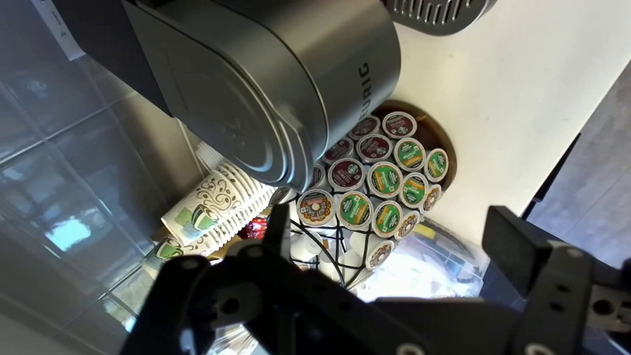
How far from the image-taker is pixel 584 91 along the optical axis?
397mm

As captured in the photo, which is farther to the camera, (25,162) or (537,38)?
(25,162)

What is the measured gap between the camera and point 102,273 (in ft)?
2.616

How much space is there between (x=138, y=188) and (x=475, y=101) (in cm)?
65.7

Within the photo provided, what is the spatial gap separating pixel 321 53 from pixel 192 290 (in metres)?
0.178

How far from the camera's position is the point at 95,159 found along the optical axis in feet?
2.137

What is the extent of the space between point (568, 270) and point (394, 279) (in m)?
0.685

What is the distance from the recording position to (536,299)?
0.286 feet

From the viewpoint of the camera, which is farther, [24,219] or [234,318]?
[24,219]

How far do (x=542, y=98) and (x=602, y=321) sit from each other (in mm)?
390

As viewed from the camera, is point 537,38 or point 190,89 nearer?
point 190,89

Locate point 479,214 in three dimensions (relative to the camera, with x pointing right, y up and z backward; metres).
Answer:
(0.275, -0.060, -0.617)

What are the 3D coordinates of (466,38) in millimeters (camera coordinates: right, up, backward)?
(183, 174, -447)

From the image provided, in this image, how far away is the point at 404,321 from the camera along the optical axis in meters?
0.088

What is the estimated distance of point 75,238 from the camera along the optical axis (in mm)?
701

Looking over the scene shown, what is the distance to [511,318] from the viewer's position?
8.9 centimetres

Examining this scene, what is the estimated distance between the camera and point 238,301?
0.115 metres
